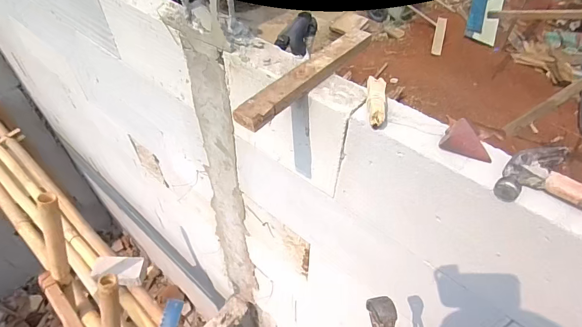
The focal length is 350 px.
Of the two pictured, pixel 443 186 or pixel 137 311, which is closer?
pixel 443 186

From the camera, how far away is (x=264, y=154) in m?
0.72

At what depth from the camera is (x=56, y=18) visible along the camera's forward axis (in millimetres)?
1165

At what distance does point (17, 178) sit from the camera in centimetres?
206.5

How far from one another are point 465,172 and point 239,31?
445mm

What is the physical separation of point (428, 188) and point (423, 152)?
2.23 inches

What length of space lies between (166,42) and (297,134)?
360 millimetres

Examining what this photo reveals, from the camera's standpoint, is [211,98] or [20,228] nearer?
[211,98]

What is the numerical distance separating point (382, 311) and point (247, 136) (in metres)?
0.49

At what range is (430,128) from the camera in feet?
1.53

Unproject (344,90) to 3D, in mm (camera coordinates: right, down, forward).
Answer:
(82, -111, 534)

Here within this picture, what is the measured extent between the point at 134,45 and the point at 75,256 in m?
1.22

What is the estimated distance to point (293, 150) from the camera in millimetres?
634

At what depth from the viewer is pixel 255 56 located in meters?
0.59

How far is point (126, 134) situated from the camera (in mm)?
1409

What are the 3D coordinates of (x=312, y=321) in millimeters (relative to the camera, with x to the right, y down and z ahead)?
(71, 534, 1180)

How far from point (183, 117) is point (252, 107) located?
486 mm

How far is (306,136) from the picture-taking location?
58.9 centimetres

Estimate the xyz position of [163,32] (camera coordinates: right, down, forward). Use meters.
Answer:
(-0.260, -0.268, 0.712)

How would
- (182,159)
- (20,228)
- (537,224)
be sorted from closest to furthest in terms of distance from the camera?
(537,224)
(182,159)
(20,228)

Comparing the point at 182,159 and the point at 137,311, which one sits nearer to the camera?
the point at 182,159

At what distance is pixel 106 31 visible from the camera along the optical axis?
0.93 meters

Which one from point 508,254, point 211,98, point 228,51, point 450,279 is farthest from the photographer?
point 211,98
